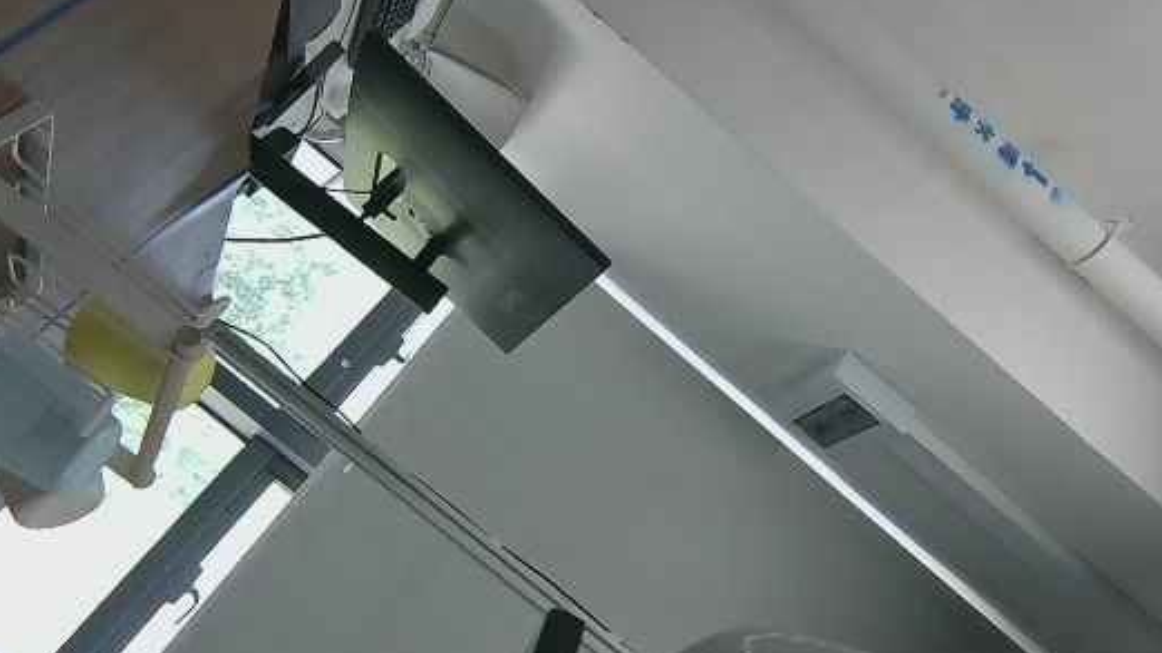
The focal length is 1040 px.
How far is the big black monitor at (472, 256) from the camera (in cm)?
119.3
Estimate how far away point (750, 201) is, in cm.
244.6
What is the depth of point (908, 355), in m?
2.524
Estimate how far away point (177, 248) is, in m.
1.047
